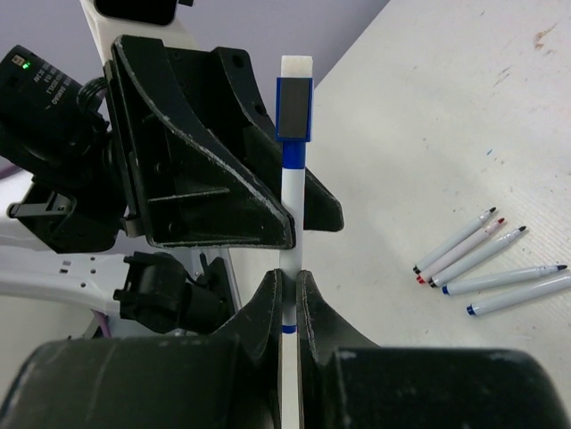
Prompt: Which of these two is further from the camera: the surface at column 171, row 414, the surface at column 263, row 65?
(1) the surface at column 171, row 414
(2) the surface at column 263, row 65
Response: (2) the surface at column 263, row 65

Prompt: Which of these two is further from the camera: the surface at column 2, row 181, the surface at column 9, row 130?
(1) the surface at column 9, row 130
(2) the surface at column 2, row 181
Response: (2) the surface at column 2, row 181

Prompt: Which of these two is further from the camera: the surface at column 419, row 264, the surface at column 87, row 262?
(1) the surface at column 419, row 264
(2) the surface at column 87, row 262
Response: (2) the surface at column 87, row 262

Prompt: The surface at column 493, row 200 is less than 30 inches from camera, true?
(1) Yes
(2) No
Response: (1) Yes

